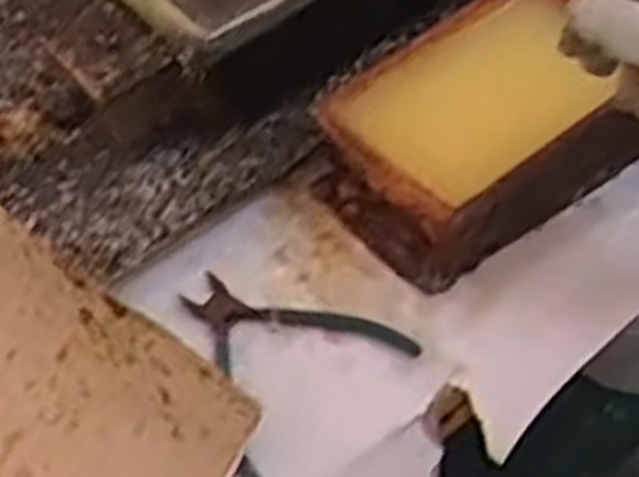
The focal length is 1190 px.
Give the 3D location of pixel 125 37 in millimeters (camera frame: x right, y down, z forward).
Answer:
(-131, -136, 814)

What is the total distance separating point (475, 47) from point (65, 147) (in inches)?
11.81

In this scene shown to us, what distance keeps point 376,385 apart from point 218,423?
98 mm

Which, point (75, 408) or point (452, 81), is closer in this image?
point (75, 408)

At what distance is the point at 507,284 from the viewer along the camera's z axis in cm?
74.6

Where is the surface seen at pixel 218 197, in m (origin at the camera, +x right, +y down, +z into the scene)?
(-0.068, -0.028, 0.809)

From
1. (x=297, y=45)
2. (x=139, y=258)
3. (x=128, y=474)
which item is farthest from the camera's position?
(x=297, y=45)

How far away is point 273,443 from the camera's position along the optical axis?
68.7cm

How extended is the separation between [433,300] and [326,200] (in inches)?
4.25

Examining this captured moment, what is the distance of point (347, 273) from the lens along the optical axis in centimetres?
76.3

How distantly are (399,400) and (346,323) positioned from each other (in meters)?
0.061

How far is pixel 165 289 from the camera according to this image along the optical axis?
762 millimetres

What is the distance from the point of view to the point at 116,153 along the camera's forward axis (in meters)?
0.870

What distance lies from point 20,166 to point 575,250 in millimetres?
385

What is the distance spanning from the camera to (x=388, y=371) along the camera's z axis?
71.6cm

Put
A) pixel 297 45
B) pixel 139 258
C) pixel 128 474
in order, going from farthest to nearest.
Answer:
pixel 297 45 > pixel 139 258 > pixel 128 474

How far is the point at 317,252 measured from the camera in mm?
779

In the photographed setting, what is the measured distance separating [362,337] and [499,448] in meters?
0.108

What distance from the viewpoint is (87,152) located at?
0.863m

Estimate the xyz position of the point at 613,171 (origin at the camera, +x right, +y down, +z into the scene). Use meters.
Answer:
(0.200, -0.046, 0.802)

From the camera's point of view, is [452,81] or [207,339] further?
[452,81]

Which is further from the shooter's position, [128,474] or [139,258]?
[139,258]

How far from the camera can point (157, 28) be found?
804mm
